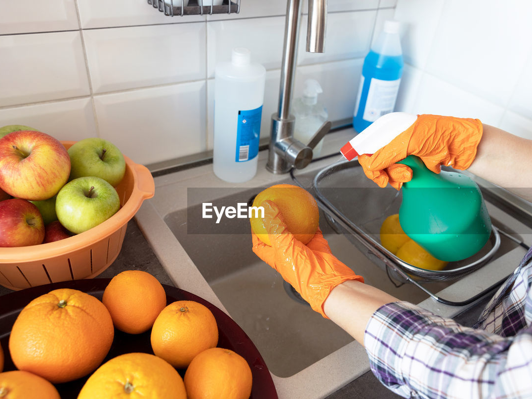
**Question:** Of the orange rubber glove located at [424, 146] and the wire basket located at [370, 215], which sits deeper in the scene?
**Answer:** The wire basket

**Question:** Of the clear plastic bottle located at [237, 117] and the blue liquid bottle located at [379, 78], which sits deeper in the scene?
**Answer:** The blue liquid bottle

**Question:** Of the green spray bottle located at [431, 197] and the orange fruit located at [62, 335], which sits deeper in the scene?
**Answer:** The green spray bottle

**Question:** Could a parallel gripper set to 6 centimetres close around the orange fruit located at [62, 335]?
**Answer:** No

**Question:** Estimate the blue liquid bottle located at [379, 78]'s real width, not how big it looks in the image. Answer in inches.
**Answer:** 2.7 inches

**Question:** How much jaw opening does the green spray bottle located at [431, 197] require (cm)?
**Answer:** 10.7 centimetres

